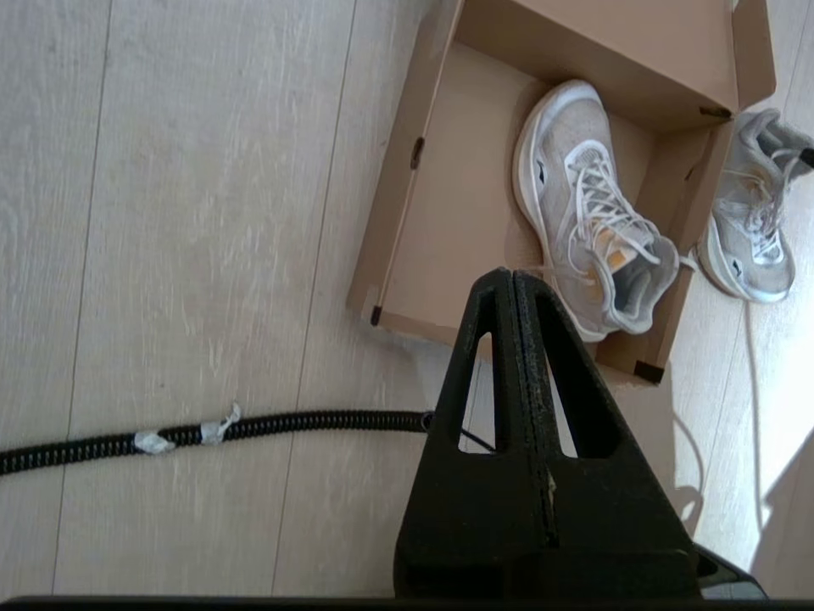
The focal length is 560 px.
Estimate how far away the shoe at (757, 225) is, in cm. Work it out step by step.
Real size ≈ 22.6 cm
Opposite edges: (737, 296), (786, 126)
Size in pixels = √((786 - 737)² + (296 - 126)²) = 177 px
Depth = focal length × real size / size in pixels = 560 × 22.6 / 177 = 71.5 cm
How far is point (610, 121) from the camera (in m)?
0.670
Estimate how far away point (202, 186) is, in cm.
52.5
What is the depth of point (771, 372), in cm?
84.8
